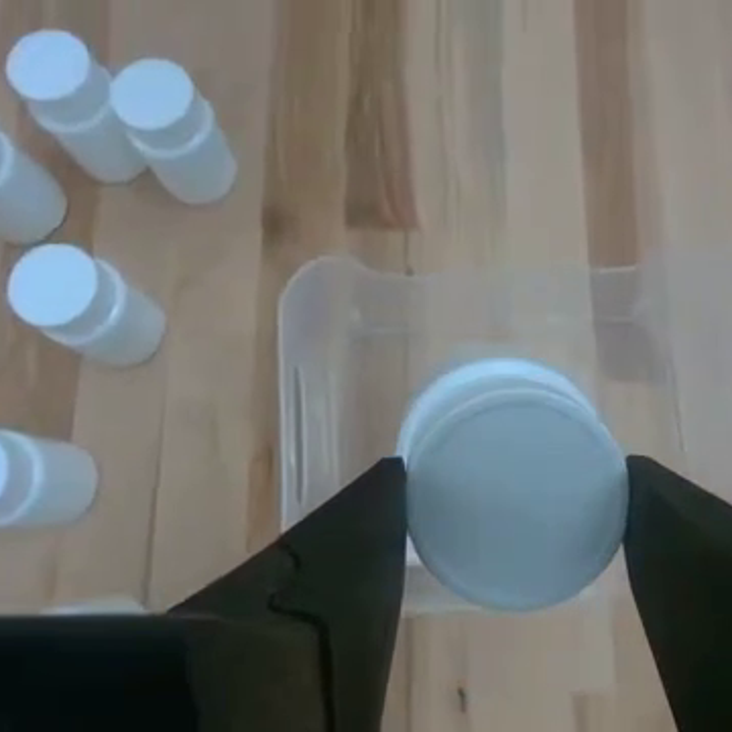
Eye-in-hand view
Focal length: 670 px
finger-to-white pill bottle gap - 0.6cm
